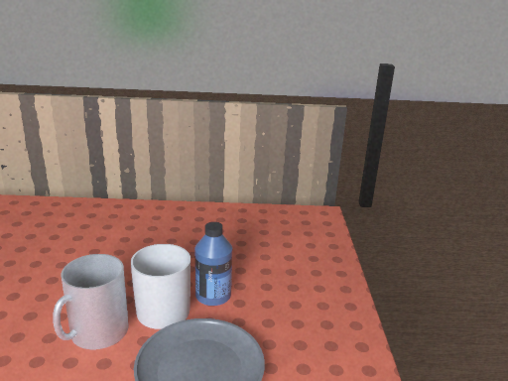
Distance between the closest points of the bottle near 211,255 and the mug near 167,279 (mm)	16 millimeters
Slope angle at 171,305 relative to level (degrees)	88°
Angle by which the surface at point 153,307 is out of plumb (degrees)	2°
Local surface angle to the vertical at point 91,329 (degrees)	0°
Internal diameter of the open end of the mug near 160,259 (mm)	89 millimeters
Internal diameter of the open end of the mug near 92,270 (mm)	85 millimeters
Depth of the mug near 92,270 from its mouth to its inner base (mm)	109 millimeters
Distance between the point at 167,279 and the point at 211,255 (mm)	91 millimeters
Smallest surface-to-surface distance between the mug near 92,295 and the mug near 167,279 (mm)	14 millimeters
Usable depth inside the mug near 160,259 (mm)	102 millimeters
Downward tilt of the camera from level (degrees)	26°
